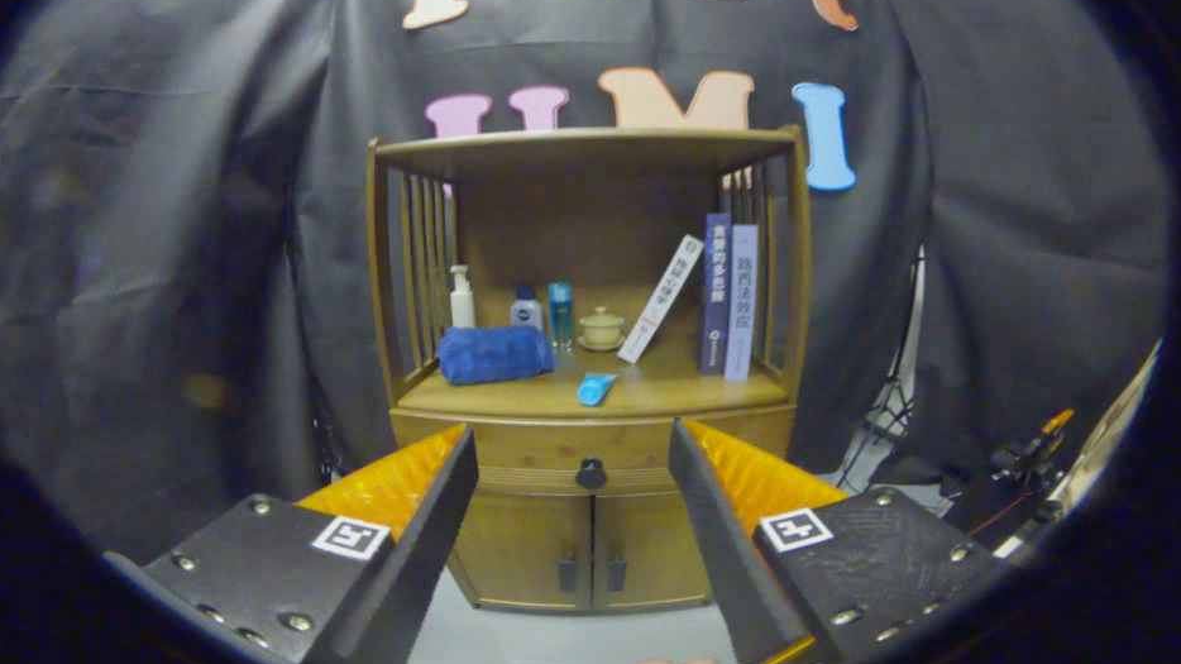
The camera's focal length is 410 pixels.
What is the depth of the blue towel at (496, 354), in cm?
62.6
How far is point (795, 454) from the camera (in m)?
0.943
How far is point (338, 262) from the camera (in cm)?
78.4
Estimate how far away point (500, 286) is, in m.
0.821
